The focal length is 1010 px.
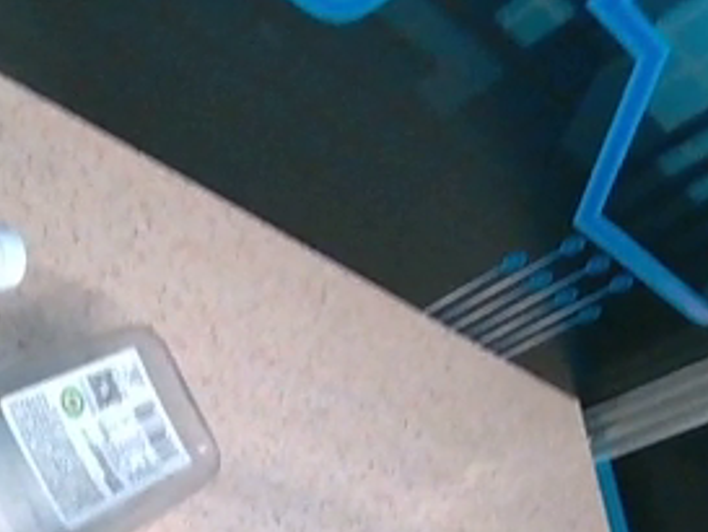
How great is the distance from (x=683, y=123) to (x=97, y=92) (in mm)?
366

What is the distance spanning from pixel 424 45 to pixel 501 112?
7.8 cm

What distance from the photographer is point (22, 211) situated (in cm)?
51.9

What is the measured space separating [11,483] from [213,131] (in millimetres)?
297

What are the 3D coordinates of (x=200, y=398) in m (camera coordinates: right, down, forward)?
(-0.086, 0.074, 0.559)

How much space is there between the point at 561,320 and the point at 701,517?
0.768ft

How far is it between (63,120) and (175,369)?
190mm

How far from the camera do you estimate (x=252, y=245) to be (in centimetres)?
67.0

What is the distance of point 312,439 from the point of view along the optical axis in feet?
2.034

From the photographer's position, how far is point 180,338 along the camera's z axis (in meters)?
0.569

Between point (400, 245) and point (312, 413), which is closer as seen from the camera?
point (312, 413)

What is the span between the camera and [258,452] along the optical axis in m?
0.575

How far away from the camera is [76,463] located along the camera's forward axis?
1.324 feet

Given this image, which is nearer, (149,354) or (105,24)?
(149,354)

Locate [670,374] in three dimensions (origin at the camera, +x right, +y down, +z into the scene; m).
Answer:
(0.285, 0.101, 0.939)

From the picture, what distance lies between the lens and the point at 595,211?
2.405 feet

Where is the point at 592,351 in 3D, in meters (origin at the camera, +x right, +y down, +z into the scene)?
(0.204, 0.076, 0.891)

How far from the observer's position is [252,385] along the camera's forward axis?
599 millimetres

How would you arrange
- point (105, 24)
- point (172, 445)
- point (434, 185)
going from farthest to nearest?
point (434, 185)
point (105, 24)
point (172, 445)

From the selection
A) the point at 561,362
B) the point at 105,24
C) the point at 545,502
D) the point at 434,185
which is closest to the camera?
the point at 105,24

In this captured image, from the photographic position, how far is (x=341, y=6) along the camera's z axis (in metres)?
0.560

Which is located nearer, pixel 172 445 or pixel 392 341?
pixel 172 445

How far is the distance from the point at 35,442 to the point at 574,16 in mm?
379
